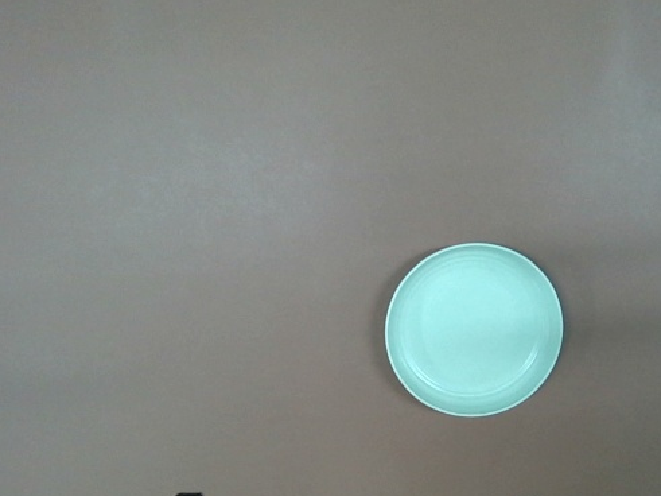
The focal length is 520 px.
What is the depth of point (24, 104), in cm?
55.9
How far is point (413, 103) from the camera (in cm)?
55.9
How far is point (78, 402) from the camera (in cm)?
63.0
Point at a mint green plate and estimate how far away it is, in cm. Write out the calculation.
Pixel: (475, 324)
Edges: (385, 329), (562, 329)
Size in the image = 562 − 385 = 177 px
Real size ≈ 19.9 cm
Distance = focal length × real size ÷ size in the image = 520 × 19.9 ÷ 177 = 58.5 cm
